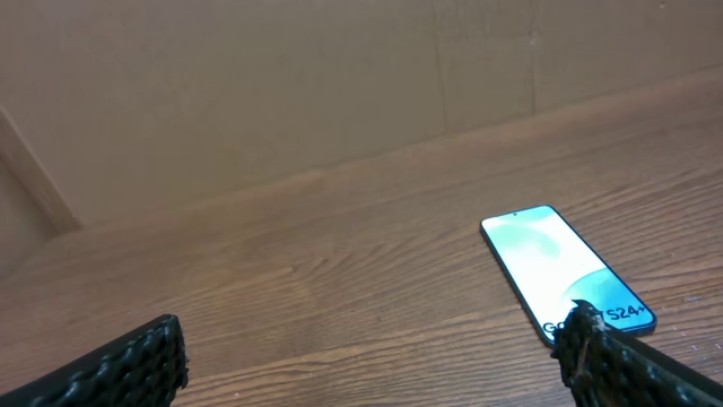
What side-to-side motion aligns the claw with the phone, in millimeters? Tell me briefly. 160 mm to the right.
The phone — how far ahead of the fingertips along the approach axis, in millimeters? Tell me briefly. 172 mm along the approach axis.
